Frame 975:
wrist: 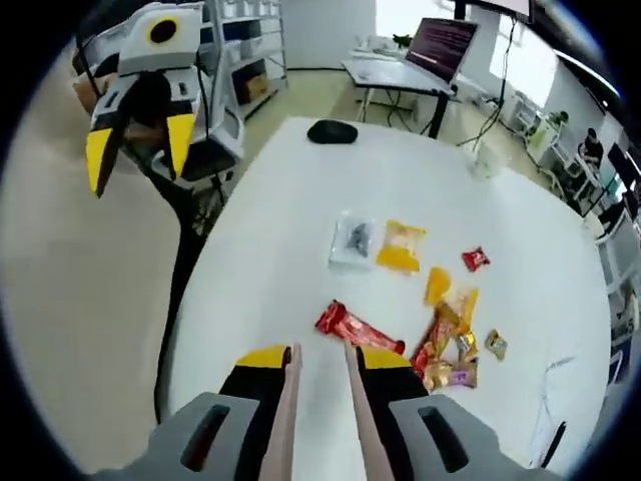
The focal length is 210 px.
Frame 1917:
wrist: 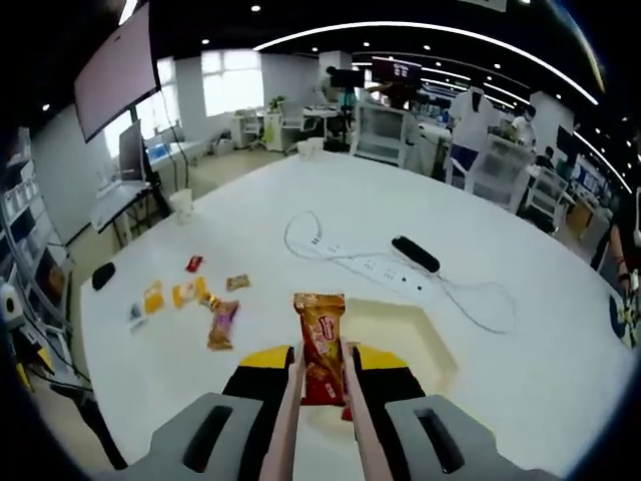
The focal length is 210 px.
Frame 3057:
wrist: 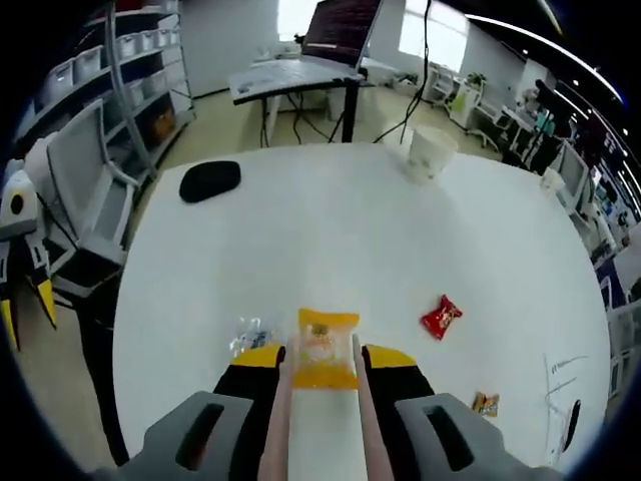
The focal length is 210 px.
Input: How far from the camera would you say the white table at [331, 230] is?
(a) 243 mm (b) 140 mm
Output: a
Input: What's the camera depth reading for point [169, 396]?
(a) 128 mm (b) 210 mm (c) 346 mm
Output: a
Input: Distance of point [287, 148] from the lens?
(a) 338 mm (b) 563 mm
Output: a
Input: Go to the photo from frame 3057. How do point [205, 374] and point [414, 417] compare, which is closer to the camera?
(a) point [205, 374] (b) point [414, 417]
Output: b
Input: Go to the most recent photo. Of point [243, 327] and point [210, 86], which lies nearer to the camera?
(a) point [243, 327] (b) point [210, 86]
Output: a
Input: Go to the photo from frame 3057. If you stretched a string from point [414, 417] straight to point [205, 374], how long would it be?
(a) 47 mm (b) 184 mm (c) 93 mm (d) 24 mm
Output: b
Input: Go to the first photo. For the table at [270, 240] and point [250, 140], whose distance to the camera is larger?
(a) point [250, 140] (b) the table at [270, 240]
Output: a
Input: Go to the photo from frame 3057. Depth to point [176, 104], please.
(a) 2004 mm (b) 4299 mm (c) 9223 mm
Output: a
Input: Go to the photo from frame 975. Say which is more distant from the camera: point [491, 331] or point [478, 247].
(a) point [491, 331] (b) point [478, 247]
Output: b
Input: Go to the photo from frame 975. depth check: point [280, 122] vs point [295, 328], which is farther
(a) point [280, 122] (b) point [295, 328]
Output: a
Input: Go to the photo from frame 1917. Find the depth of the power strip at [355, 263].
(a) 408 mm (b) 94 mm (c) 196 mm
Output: a
